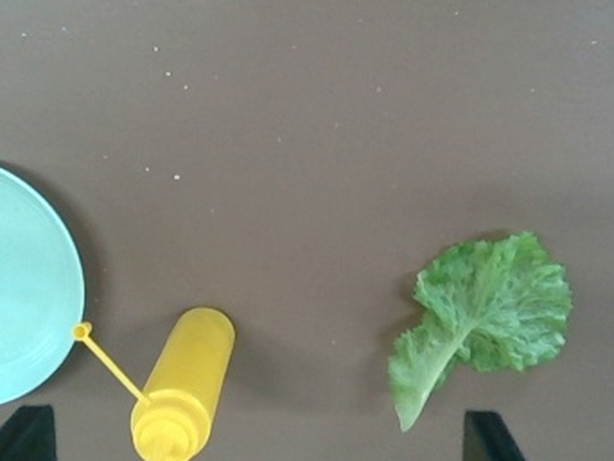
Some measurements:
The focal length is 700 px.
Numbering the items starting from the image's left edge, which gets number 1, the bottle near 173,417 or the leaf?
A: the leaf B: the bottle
B
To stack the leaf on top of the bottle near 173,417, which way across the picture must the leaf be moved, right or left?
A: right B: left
B
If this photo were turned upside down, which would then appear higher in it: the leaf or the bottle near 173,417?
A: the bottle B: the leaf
A
